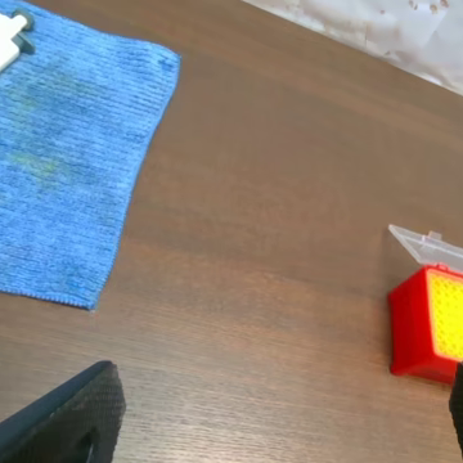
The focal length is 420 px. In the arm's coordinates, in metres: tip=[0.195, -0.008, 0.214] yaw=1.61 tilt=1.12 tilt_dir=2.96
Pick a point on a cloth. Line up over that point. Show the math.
Cloth: at (16, 193)
Going straight down, the gripper lands: below the picture
Error right in the picture ≈ -0.140 m
Error up in the picture ≈ 0.173 m
Picture right, in the arm's axes = (cos(yaw), sin(yaw)) = (cos(1.61), sin(1.61)) = (-0.039, 0.999)
Picture up, in the arm's axes = (-sin(yaw), cos(yaw)) = (-0.999, -0.039)
Move = error right * picture right + error up * picture up = -0.140 * (-0.039, 0.999) + 0.173 * (-0.999, -0.039) = (-0.167, -0.147) m
New position = tip + move = (0.195, -0.008) + (-0.167, -0.147) = (0.028, -0.155) m
Distance to move = sqrt((-0.167)^2 + (-0.147)^2) = 0.222 m
Lined up before moving (within 0.02 m)? 0.222 >= 0.02, so no
